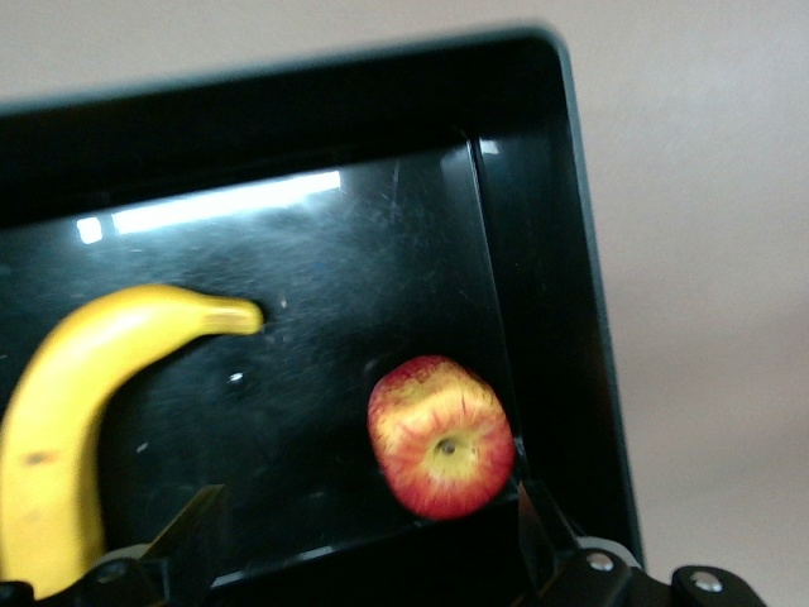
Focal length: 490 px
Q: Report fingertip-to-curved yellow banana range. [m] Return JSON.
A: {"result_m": 0.165}
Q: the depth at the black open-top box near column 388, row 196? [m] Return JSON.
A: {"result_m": 0.261}
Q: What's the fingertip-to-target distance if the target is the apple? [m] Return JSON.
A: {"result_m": 0.058}
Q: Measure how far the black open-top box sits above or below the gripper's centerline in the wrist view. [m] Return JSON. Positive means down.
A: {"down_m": -0.113}
